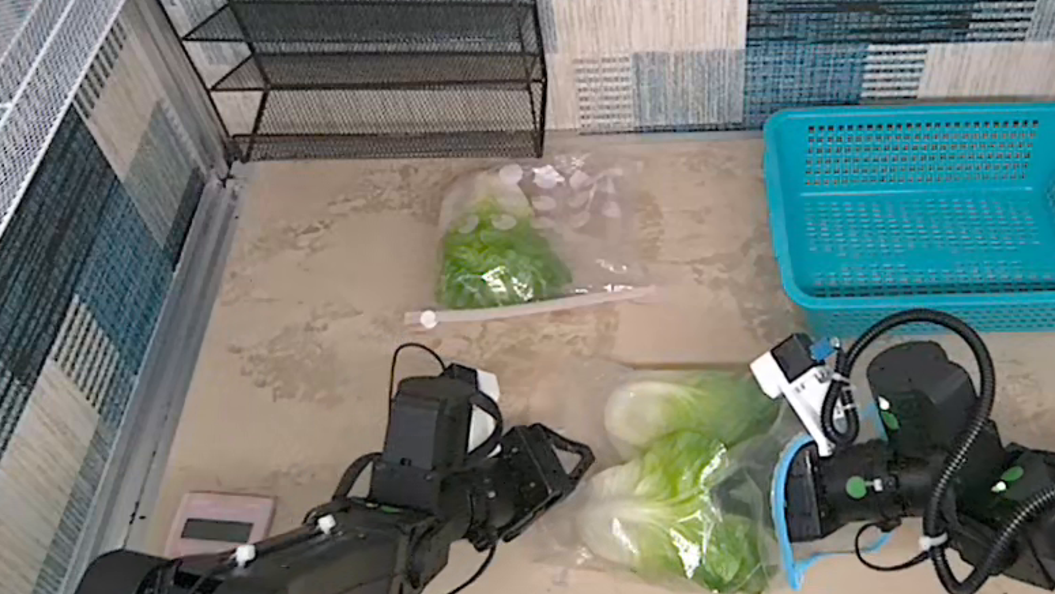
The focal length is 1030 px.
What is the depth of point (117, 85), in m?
1.063
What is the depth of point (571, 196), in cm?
109.9
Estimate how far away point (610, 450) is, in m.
0.948
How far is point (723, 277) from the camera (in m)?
1.105
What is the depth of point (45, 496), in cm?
92.3
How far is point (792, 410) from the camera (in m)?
0.774
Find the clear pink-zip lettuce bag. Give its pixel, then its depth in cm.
(531, 232), 104.6 cm
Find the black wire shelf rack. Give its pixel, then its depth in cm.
(349, 4), 112.2 cm
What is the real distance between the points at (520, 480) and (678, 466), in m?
0.128
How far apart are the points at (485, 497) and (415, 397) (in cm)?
11.1
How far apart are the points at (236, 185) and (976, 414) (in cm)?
91.7
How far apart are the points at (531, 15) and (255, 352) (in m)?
0.449
